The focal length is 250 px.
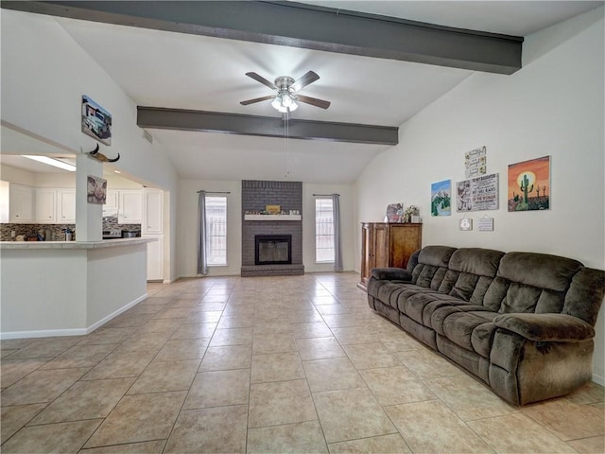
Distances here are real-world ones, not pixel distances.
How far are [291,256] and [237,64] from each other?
16.1 feet

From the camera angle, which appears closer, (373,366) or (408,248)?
(373,366)

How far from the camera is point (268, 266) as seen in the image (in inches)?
265

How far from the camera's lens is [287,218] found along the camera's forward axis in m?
6.91

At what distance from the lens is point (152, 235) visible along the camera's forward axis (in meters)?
5.70

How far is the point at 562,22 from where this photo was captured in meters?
2.31

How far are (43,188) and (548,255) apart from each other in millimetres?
8339

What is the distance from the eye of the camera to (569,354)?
1.81m

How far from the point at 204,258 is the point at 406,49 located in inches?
235

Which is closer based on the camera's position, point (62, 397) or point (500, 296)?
point (62, 397)

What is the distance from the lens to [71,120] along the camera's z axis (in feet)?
8.84

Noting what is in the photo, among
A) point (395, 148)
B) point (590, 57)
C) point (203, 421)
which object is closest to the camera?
point (203, 421)

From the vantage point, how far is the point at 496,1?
2.11 m

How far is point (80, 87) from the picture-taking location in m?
2.80

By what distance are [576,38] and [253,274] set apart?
21.1ft

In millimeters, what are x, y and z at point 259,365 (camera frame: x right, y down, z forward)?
(-395, 1273, 2305)

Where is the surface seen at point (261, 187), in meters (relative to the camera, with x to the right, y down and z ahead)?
(-1.13, -1.08, 6.90)

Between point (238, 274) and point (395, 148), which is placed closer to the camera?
point (395, 148)

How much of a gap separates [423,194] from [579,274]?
244 centimetres

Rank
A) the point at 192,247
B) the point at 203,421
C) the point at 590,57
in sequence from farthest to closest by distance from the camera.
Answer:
the point at 192,247
the point at 590,57
the point at 203,421

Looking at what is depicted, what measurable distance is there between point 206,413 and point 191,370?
62cm

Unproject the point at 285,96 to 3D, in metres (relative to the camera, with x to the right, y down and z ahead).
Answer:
(-0.22, -1.66, 3.21)

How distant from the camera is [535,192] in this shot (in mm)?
2557
